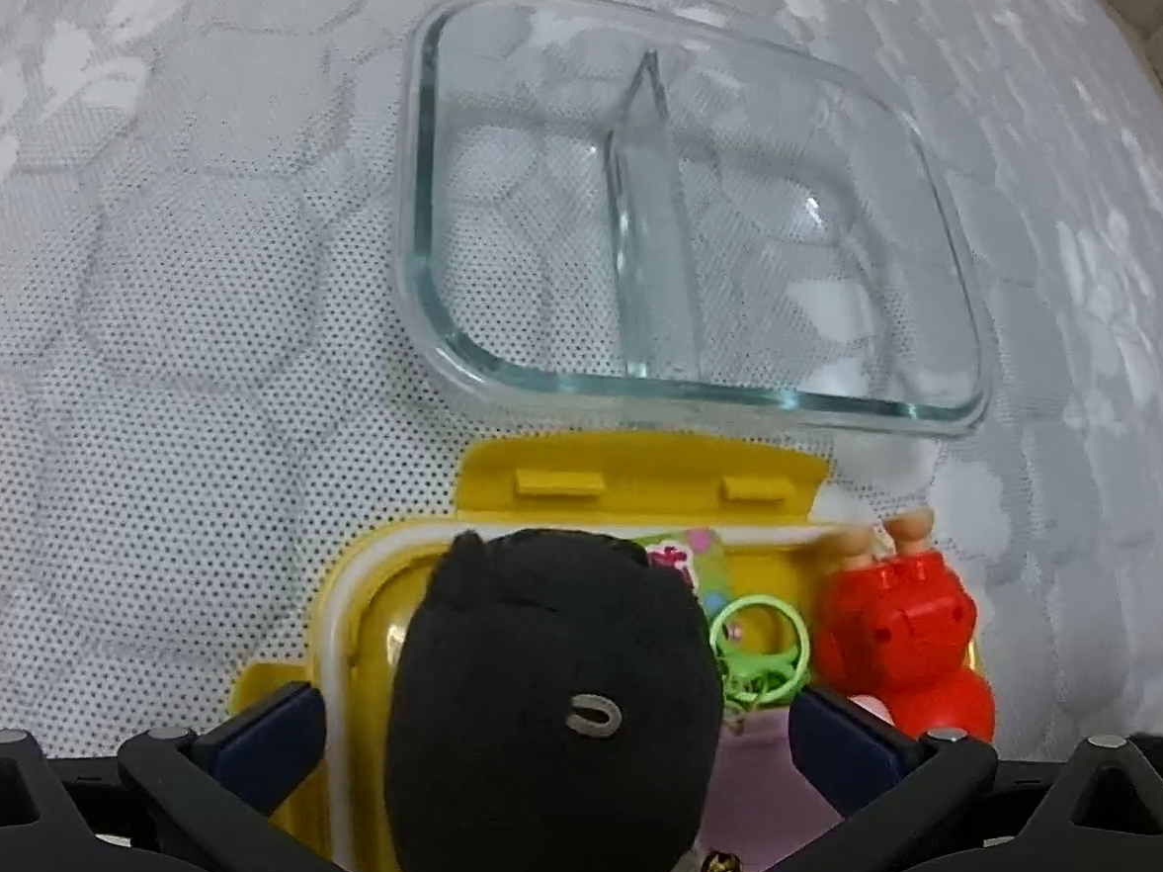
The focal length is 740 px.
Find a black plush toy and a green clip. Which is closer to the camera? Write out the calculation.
Black plush toy: pixel (541, 699), depth ≈ 11.9 cm
Green clip: pixel (755, 650), depth ≈ 19.7 cm
Depths: 11.9 < 19.7
Answer: black plush toy
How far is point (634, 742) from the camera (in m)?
0.12
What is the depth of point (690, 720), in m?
0.12
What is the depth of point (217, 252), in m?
0.19
